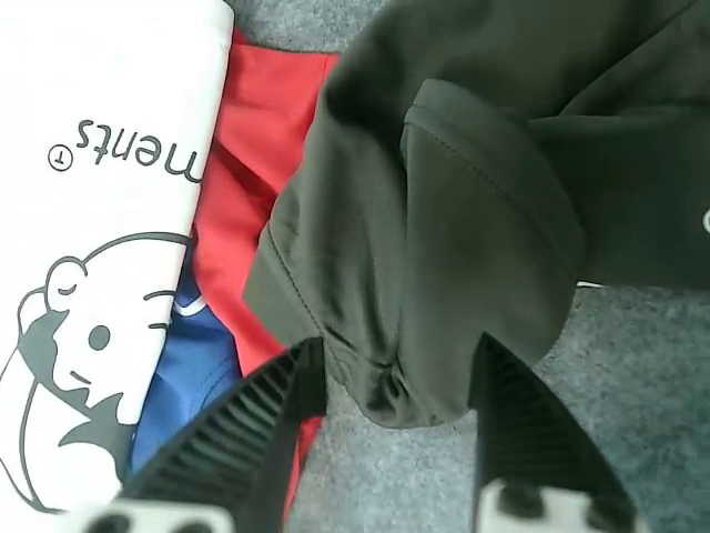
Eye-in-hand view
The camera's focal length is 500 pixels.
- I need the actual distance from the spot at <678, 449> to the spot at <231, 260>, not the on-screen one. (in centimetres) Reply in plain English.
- The Euclidean distance from the spot at <678, 449> to the spot at <231, 260> measures 19.7 centimetres.
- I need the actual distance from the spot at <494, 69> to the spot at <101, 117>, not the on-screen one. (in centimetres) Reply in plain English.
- The Euclidean distance from the spot at <494, 69> to the spot at <101, 117> measures 16.6 centimetres.
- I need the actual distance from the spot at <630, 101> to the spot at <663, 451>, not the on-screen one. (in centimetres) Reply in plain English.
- The Euclidean distance from the spot at <630, 101> to the spot at <663, 451> measures 13.8 centimetres.
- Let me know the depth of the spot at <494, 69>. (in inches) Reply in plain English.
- From the viewpoint of this photo, the spot at <494, 69> is 7.9 inches away.
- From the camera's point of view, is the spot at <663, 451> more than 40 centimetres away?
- No
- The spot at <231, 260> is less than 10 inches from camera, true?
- Yes
